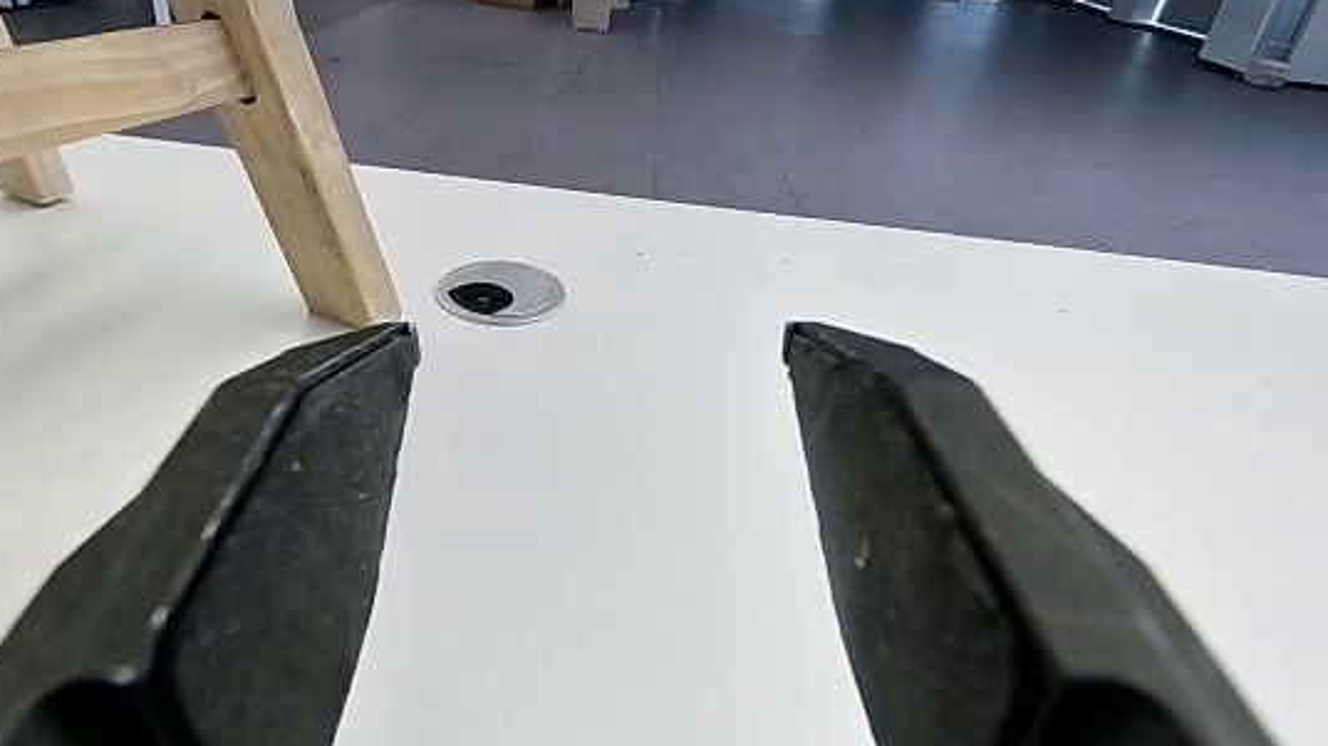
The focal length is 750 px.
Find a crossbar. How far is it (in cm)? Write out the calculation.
Location: (50, 92)
Edge pixels: (51, 42), (73, 141)
Size in pixels = √((73 - 51)² + (141 - 42)²) = 101 px
Actual size ≈ 2.5 cm
Distance = focal length · actual size / size in pixels = 750 · 2.5 / 101 = 18.6 cm
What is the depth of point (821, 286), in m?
0.370
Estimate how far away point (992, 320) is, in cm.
35.5
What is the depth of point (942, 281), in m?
0.388
